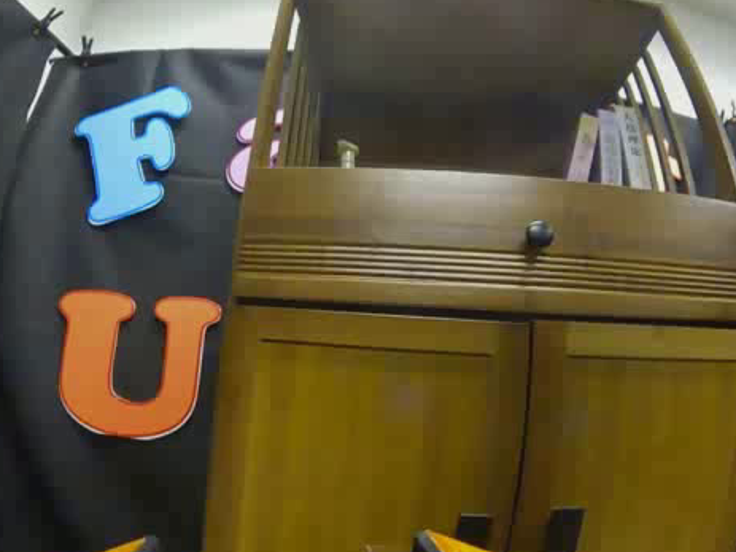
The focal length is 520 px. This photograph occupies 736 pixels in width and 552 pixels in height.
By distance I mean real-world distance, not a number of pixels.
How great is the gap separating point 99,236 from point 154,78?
1.504 ft

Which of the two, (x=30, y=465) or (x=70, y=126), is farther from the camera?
(x=70, y=126)

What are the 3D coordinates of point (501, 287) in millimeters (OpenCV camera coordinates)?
(116, 10, 430)

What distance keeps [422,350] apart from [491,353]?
0.061 metres

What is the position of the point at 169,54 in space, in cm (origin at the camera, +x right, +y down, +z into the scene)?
(-45.2, -61.4, 104.7)

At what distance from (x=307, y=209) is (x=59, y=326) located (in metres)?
0.650

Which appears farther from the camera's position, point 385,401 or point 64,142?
point 64,142

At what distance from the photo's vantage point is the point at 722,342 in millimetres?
416

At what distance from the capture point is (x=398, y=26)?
27.78 inches

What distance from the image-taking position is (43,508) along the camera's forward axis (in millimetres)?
719

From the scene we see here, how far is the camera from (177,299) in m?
0.865

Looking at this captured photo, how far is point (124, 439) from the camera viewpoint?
0.778 meters

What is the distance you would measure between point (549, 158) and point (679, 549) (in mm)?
776

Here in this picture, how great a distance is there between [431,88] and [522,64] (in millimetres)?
164

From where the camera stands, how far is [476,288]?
0.430m

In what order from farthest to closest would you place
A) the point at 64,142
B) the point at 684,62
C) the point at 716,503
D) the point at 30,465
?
the point at 64,142 → the point at 30,465 → the point at 684,62 → the point at 716,503

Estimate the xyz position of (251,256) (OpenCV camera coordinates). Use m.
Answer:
(-0.102, -0.020, 0.442)

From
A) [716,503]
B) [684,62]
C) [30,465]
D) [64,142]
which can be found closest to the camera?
[716,503]

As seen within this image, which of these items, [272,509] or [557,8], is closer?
[272,509]

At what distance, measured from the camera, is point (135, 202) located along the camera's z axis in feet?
3.020

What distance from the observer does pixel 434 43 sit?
731 millimetres

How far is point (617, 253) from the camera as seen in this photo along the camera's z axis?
1.427ft

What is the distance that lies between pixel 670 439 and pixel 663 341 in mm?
108
